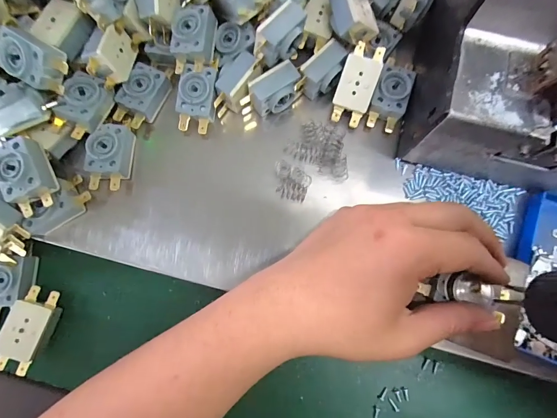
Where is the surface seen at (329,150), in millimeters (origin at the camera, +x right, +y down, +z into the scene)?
(37, -43, 242)

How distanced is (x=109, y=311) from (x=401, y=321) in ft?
0.704

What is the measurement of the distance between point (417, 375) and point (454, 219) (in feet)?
0.428

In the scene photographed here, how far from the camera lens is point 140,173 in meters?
0.255

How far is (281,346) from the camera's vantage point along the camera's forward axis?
6.93 inches

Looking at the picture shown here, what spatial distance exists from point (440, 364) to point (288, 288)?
5.89 inches

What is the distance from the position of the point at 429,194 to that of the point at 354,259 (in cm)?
11.3

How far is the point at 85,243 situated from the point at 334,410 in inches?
8.64

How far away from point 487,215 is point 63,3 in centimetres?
34.6

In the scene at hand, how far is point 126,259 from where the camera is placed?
23.7 cm

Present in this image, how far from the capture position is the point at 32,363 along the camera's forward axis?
234 mm

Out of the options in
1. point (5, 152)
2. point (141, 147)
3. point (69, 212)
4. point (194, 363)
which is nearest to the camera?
point (194, 363)

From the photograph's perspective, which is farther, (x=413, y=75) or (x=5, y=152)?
(x=413, y=75)

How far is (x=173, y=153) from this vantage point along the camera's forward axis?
0.262 meters

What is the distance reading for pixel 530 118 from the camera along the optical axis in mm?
178

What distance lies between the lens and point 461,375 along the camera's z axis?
243 mm

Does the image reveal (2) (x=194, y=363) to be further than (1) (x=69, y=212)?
No

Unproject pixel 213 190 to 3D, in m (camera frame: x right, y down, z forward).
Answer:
(-0.050, -0.014, 0.253)

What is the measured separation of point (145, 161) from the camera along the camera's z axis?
258mm

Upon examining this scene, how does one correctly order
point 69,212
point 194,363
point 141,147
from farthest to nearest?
point 141,147 > point 69,212 > point 194,363

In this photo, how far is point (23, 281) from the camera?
246 millimetres

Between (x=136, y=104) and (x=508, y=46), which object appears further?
(x=136, y=104)

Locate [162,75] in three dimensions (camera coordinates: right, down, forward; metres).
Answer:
(-0.090, -0.103, 0.254)
